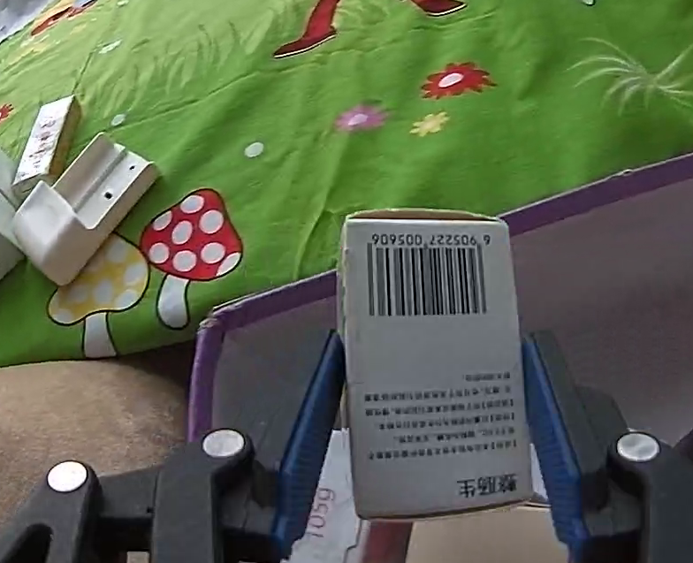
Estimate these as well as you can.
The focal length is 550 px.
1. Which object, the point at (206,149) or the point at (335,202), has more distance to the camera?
The point at (206,149).
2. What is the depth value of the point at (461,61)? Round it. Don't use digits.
Ten inches.
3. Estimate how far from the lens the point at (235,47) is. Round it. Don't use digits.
Thirteen inches.
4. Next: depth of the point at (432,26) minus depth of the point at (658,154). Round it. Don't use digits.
Four inches.
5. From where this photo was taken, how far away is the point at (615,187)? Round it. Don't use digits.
Seven inches.
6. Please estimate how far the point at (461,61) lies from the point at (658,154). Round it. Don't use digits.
Four inches.
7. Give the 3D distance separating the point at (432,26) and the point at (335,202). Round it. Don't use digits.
Five inches.
